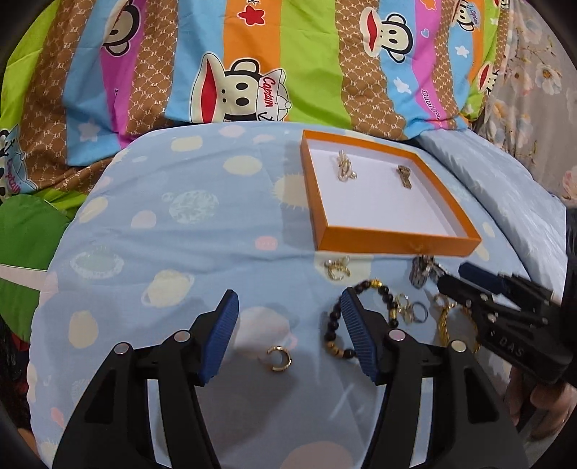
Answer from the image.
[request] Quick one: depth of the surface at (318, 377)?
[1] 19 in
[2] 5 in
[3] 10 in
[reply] 2
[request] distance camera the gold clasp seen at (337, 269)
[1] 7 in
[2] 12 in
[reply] 1
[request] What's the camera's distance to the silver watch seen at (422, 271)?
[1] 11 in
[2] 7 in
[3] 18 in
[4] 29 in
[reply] 2
